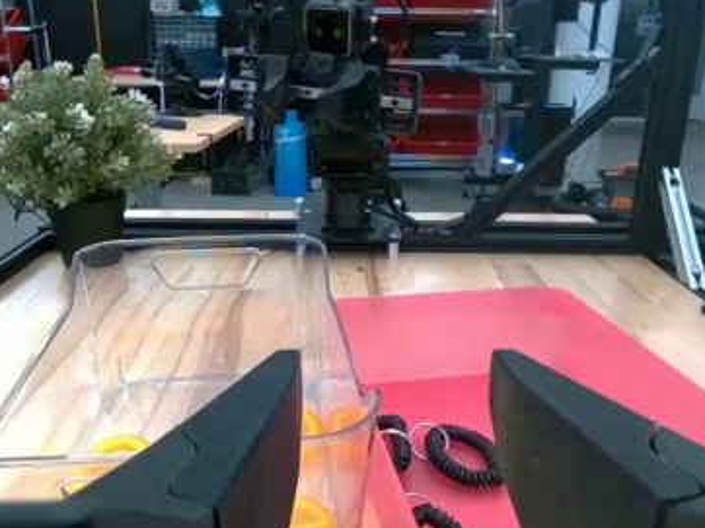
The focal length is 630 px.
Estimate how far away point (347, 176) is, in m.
0.743
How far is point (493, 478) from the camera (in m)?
0.365
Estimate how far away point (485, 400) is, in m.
0.457
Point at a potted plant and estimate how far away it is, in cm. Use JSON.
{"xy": [74, 150], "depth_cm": 62.7}
